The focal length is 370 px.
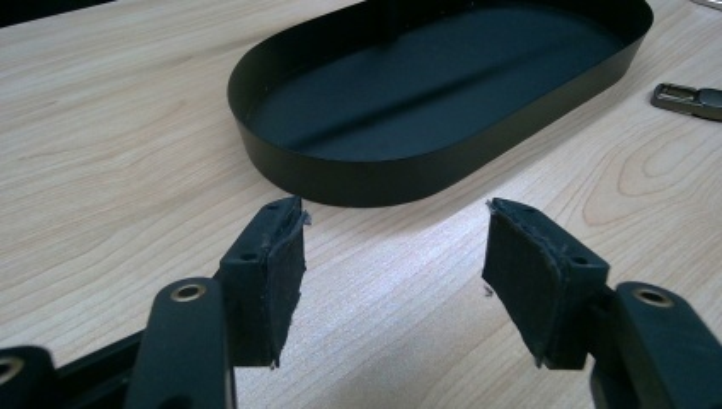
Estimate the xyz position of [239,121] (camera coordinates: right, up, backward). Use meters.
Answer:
(-0.060, 0.041, -0.182)

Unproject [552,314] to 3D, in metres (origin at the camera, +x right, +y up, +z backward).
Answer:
(0.037, -0.021, -0.072)

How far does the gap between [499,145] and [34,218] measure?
24.2 cm

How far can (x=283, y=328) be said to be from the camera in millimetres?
81

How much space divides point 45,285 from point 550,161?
250 mm

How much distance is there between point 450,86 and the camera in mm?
246

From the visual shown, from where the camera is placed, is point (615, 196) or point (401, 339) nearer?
point (401, 339)

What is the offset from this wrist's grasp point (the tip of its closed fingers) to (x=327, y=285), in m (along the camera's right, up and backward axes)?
(-0.024, -0.026, -0.042)

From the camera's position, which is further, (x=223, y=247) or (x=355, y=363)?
(x=223, y=247)

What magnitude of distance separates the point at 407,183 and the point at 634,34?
221mm

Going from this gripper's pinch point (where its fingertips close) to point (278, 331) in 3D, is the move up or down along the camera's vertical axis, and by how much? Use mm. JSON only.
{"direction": "down", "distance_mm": 19}

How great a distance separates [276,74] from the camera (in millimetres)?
252

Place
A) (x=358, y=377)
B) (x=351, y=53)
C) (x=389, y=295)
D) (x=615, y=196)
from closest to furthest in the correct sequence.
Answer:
(x=358, y=377) < (x=389, y=295) < (x=615, y=196) < (x=351, y=53)

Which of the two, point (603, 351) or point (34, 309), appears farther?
point (34, 309)

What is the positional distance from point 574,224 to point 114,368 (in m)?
0.179

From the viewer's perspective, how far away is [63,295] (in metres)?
0.157

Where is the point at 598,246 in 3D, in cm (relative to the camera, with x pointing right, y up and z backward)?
(10.5, -1.8, -16.2)

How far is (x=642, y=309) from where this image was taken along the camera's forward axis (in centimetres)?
6.1

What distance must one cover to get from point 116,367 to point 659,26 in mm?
402

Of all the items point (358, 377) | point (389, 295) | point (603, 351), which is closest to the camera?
point (603, 351)

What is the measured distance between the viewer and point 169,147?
218mm

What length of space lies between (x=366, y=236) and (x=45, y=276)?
144 mm

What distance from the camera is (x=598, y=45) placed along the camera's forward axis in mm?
274

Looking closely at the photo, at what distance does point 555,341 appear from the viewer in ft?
0.238

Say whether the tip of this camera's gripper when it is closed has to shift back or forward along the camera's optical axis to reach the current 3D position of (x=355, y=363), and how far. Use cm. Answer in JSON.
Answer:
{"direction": "forward", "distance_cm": 2.1}

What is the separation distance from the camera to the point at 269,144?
0.170 metres

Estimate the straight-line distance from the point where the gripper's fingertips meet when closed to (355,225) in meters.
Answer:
0.063
